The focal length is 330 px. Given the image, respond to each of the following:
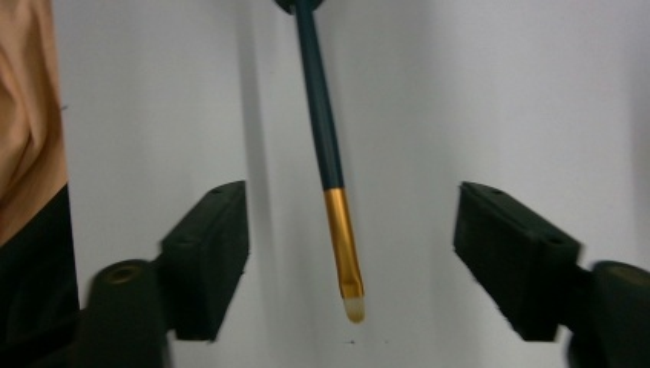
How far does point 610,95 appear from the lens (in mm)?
185

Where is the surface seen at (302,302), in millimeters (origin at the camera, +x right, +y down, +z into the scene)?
(-10, 57, 160)

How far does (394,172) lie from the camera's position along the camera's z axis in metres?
0.17

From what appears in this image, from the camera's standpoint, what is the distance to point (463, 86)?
0.17 metres

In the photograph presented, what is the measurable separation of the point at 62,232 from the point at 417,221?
193mm

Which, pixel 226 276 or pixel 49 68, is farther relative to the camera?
pixel 49 68

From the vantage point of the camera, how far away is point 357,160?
0.16 meters

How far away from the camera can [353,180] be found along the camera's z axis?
0.16 meters

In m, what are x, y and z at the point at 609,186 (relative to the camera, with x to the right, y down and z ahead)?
(0.160, 0.002, 0.186)

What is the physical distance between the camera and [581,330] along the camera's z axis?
63mm

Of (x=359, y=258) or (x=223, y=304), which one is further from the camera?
(x=359, y=258)

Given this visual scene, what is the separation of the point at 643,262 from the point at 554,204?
0.220 feet

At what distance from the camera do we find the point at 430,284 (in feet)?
0.56

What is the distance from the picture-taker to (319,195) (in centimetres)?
16.0

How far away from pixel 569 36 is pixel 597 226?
0.11 meters

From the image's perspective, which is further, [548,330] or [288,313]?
[288,313]

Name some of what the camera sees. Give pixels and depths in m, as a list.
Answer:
- thin paintbrush (319, 115): 0.107 m

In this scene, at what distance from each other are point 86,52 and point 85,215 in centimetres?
7.1
